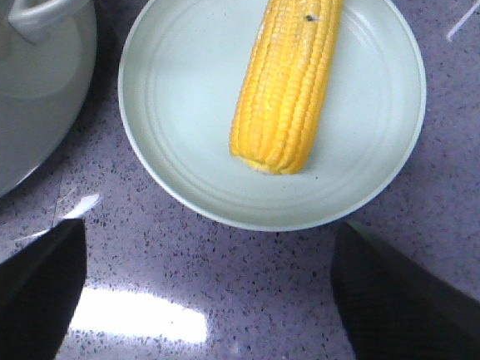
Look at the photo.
- how far is the green plate in front of gripper along the direction its pointing
- Approx. 19.7 cm
- What's the left-right separation from the fingertips to the pot?
- Left by 8.5 cm
- how far is the corn at (274,130) away from the gripper tips
- Approx. 12.8 cm
- What is the projected distance from the fingertips to the pot along the approach direction?
- Approx. 9.1 cm
